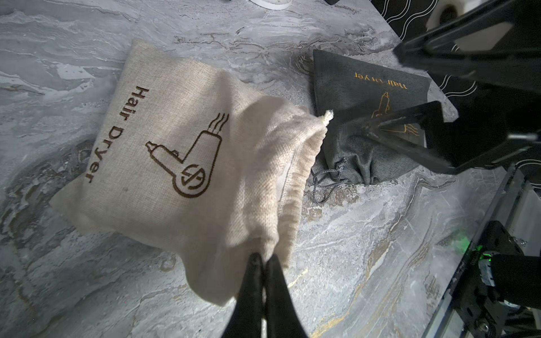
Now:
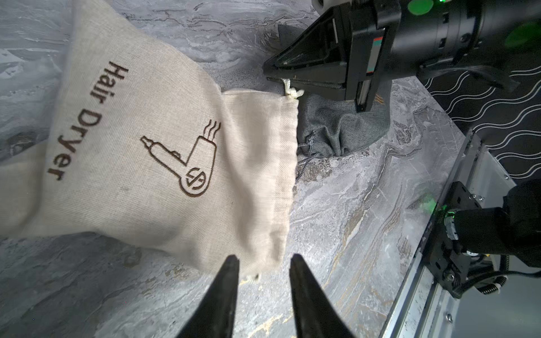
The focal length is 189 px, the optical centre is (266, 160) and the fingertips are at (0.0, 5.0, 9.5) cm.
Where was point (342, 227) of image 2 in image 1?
[366, 257]
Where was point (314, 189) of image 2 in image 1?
[339, 214]
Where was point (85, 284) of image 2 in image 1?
[127, 282]
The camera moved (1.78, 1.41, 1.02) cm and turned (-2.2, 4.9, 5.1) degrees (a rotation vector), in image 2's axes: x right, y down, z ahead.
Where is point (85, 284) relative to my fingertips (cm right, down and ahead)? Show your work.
Same point in image 1: (127, 282)
Lens distortion: small
Corrected for the turn = (127, 282) rotated by (2.2, -4.9, -5.1) degrees = (116, 293)
Parallax in x = 116 - 85 = 31 px
Pixels from centre = 116 - 266 = -150 px
Depth = (focal length * move right - pixels from centre * move ahead) / parallax = (189 * 1.78 - (-150) * 1.02) / 31 = (336.42 - (-153)) / 31 = 489.42 / 31 = 15.8 cm
Right of the camera ~ -15.1 cm
Down from the camera ~ 9.8 cm
From the fingertips = (right, down, depth) - fingertips = (-15.1, 9.8, 15.8) - (0.0, 5.0, 9.5) = (-15.1, 4.8, 6.3) cm
Between the fingers? no
